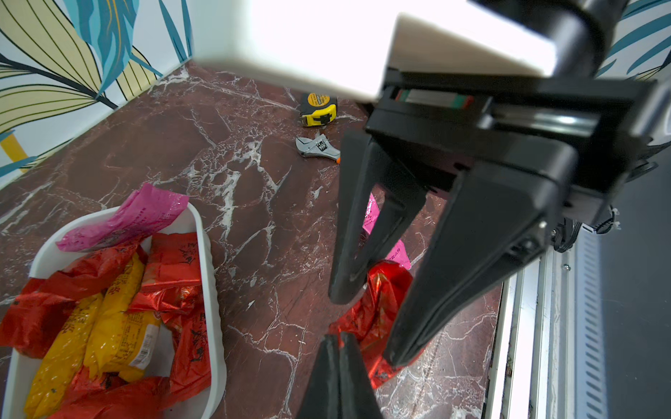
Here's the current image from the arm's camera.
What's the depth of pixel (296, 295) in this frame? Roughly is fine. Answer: 32 cm
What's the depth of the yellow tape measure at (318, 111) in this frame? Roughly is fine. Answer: 43 cm
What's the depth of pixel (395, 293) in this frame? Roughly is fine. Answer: 12 cm
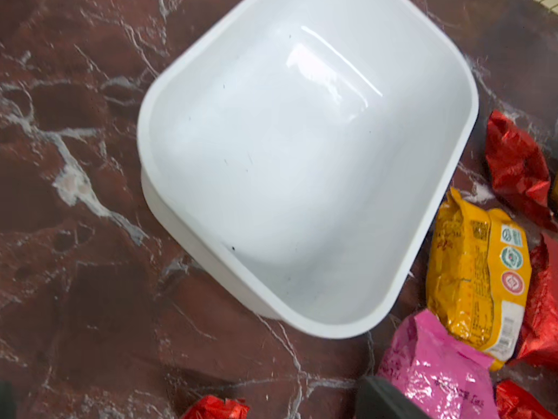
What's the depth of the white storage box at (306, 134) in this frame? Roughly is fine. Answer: 30 cm
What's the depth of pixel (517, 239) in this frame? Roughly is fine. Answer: 32 cm
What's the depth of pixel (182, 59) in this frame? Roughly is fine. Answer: 19 cm
